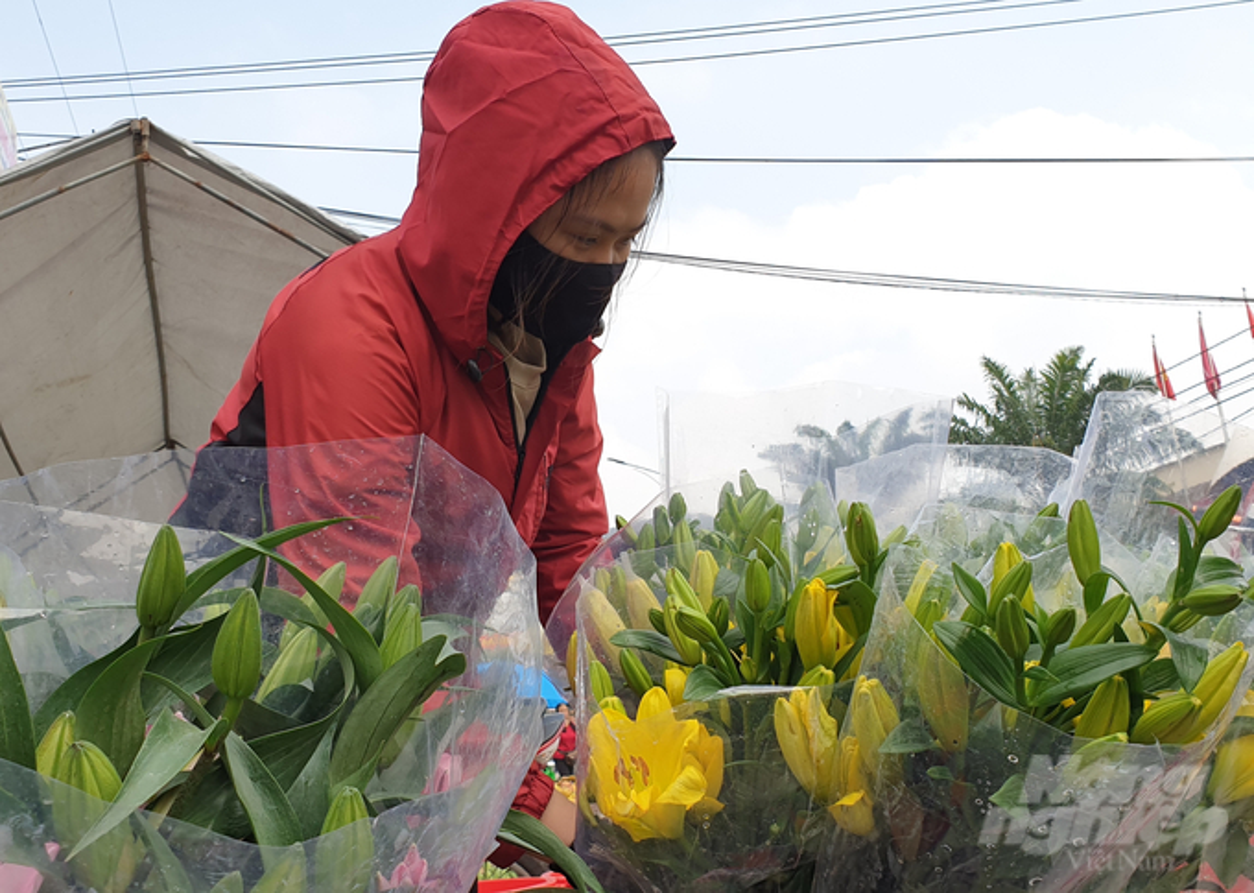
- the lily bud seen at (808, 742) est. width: 0.05m
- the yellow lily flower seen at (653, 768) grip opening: 0.12m
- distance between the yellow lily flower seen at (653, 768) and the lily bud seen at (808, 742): 0.14m
